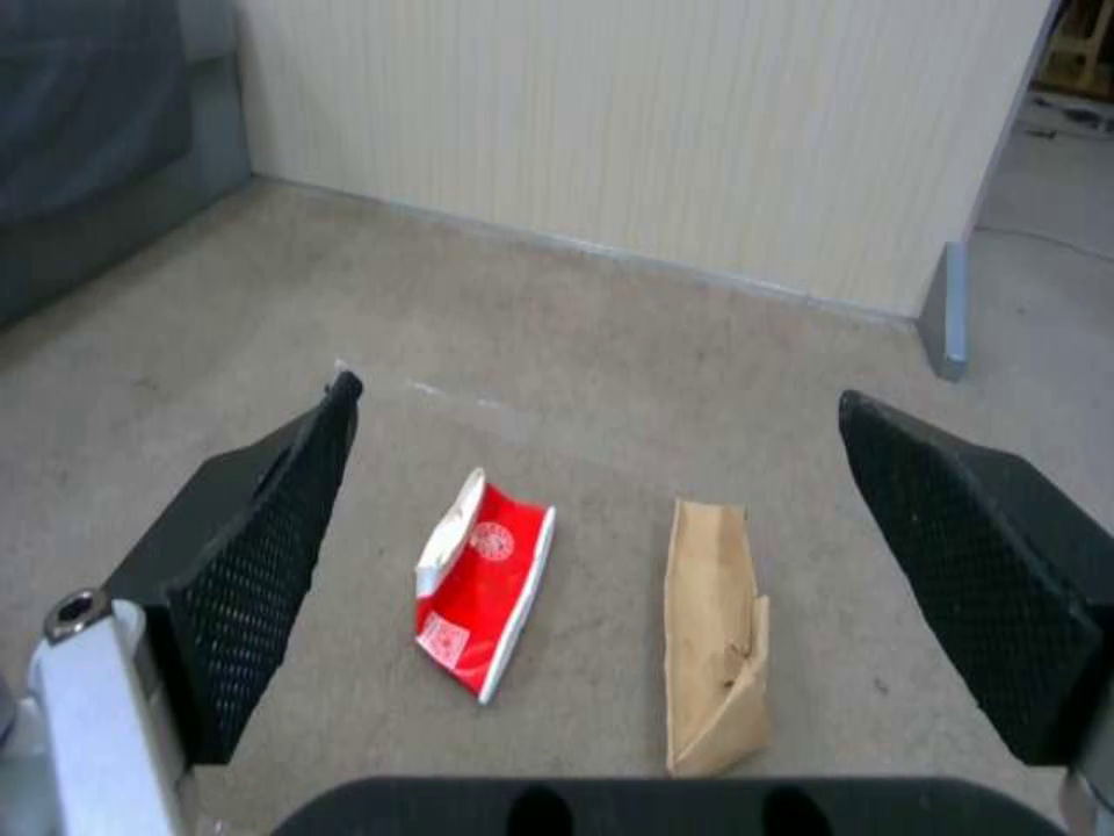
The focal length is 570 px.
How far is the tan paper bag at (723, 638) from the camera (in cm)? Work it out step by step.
Physical size: about 7.7 cm
Edge pixels: (666, 638), (767, 638)
Size in pixels = 767 - 666 = 101 px
Distance from the camera = focal length * physical size / size in pixels = 570 * 7.7 / 101 = 43.5 cm
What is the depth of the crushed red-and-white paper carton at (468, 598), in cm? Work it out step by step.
Physical size: about 14.7 cm
Edge pixels: (439, 663), (513, 499)
Size in pixels = sqrt((513 - 439)^2 + (663 - 499)^2) = 180 px
Distance from the camera = focal length * physical size / size in pixels = 570 * 14.7 / 180 = 46.5 cm
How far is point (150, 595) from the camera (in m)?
0.071
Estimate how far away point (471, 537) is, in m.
0.517
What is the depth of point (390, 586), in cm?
49.9
